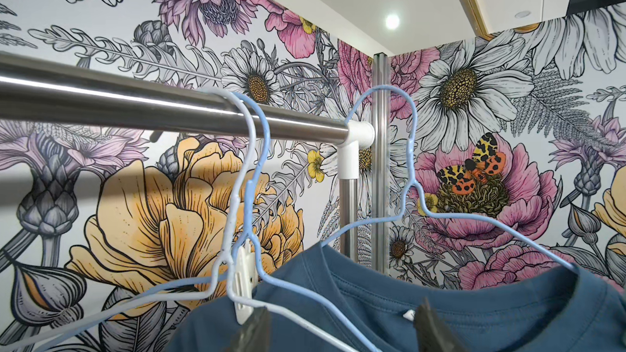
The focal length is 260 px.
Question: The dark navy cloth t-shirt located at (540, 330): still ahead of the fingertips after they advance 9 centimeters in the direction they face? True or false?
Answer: false

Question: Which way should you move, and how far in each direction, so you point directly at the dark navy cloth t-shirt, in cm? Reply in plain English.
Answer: Jog 13.9 centimeters to the right and 8.8 centimeters down.

